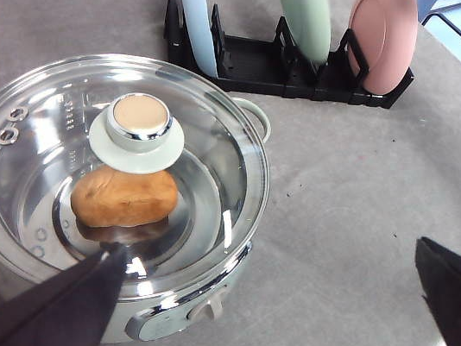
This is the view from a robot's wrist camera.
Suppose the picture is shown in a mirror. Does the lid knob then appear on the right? yes
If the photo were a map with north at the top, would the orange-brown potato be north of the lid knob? no
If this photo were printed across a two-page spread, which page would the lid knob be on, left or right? left
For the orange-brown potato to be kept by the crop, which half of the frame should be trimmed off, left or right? right
